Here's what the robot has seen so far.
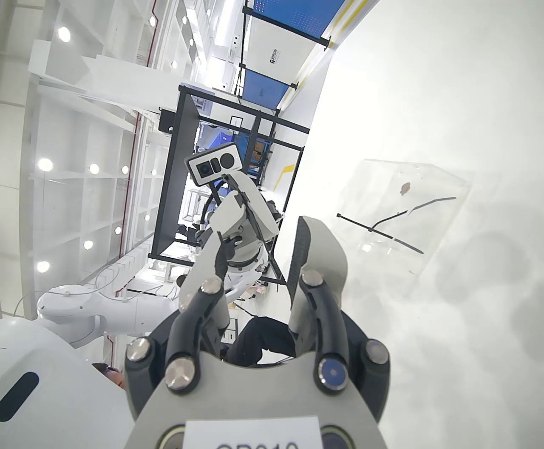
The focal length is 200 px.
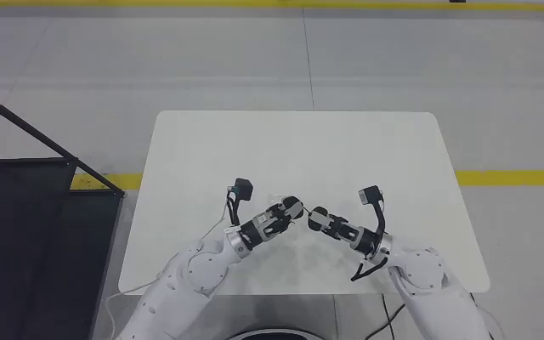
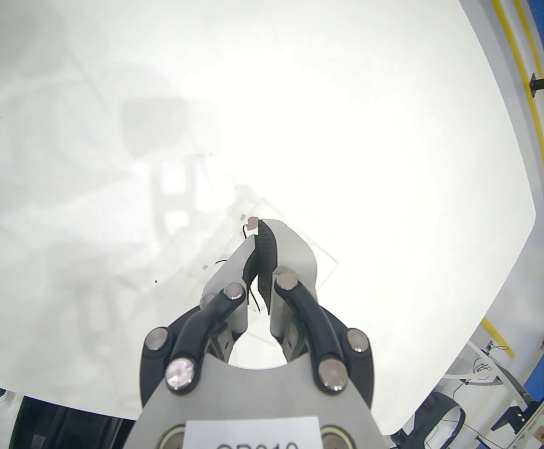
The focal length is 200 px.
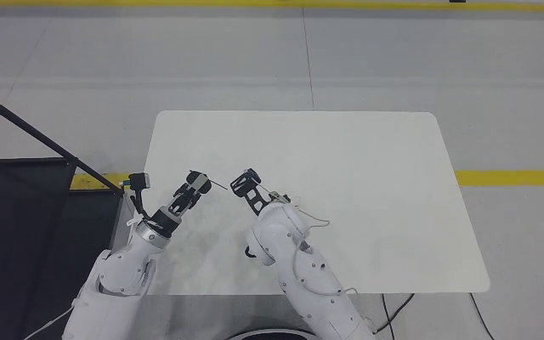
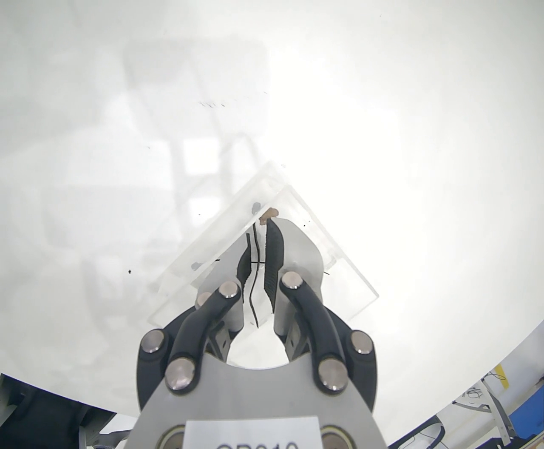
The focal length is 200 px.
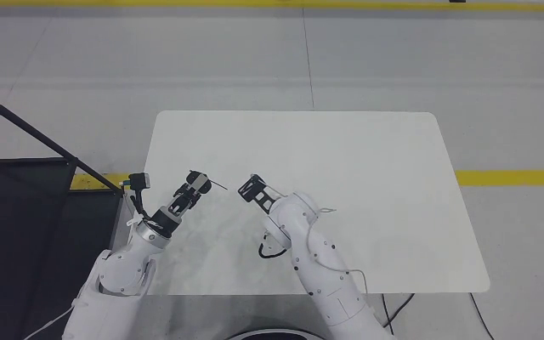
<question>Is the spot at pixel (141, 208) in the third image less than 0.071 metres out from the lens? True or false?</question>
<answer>False.</answer>
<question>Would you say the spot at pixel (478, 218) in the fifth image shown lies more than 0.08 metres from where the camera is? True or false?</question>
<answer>True.</answer>
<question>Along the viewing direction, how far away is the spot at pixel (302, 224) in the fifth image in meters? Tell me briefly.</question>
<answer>Roughly 0.147 metres from the viewpoint.</answer>
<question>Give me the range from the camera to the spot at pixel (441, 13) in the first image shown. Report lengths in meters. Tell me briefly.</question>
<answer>0.220 metres, roughly.</answer>
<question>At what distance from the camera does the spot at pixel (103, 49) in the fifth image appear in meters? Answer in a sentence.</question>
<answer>The depth is 0.089 metres.</answer>
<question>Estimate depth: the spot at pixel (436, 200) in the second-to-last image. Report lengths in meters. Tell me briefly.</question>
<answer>Roughly 0.169 metres from the viewpoint.</answer>
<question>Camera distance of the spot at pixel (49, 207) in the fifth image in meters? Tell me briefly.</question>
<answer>Close to 0.106 metres.</answer>
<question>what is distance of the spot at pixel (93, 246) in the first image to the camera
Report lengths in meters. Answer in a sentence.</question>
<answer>It's roughly 3.286 metres from the lens.</answer>
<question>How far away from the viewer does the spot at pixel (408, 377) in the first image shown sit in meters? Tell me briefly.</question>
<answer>Close to 0.169 metres.</answer>
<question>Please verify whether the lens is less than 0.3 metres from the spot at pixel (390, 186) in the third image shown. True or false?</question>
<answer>True.</answer>
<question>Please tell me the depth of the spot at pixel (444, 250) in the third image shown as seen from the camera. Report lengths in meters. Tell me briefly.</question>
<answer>Around 0.310 metres.</answer>
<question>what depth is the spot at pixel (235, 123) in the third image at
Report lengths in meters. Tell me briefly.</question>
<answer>Roughly 0.168 metres.</answer>
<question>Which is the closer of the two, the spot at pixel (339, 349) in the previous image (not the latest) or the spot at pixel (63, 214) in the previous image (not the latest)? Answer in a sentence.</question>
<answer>It looks like the spot at pixel (339, 349) in the previous image (not the latest) is nearer.</answer>
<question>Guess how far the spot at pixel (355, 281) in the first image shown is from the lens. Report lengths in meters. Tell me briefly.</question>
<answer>Somewhere near 0.267 metres.</answer>
